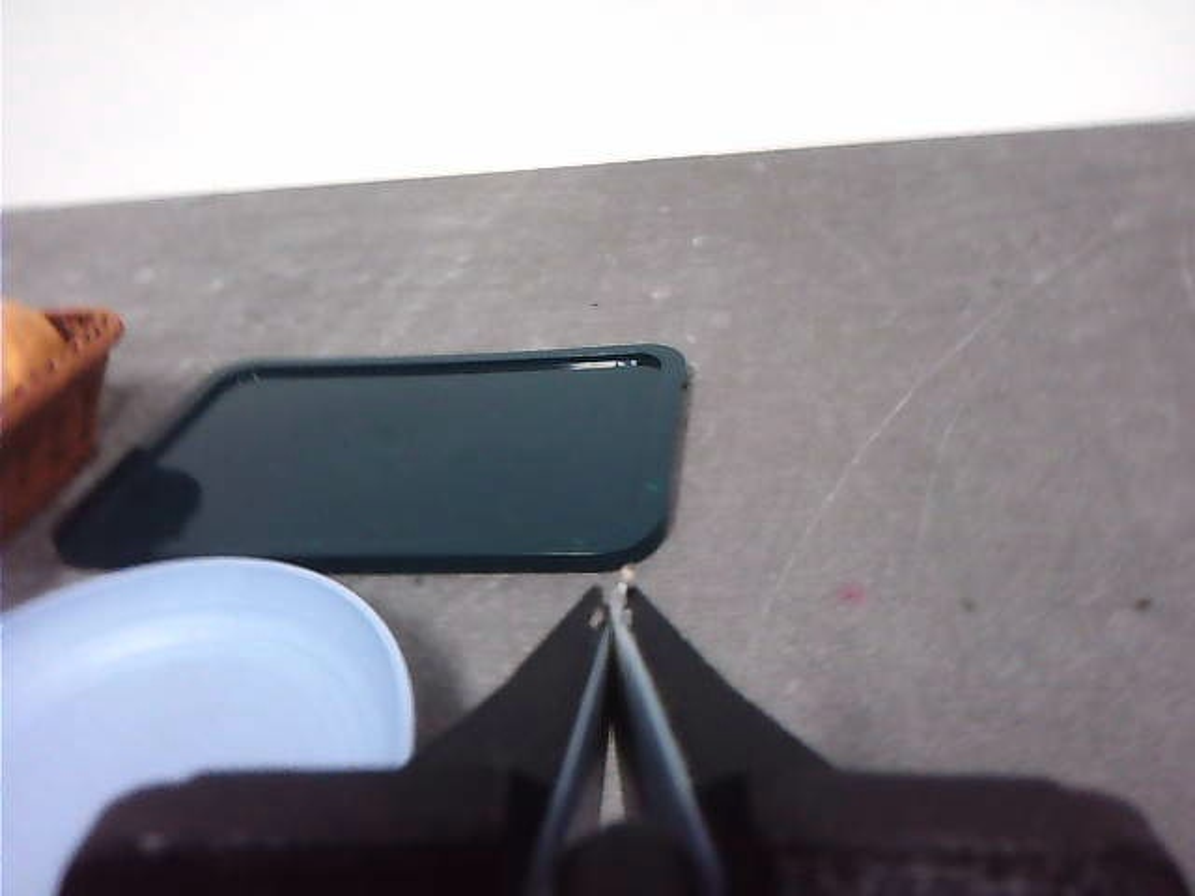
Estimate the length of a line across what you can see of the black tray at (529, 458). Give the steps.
Real size ≈ 27.1 cm
Opposite edges: (104, 477), (675, 455)
Apparent size = √((675 − 104)² + (477 − 455)²) = 571 px
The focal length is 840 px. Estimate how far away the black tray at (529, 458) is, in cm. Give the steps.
Distance = focal length × real size ÷ apparent size = 840 × 27.1 ÷ 571 = 39.9 cm
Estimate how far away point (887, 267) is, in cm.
49.9
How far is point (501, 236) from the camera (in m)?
0.63
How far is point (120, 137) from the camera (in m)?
0.81
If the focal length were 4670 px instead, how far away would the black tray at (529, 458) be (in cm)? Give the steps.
Distance = focal length × real size ÷ apparent size = 4670 × 27.1 ÷ 571 = 221.6 cm
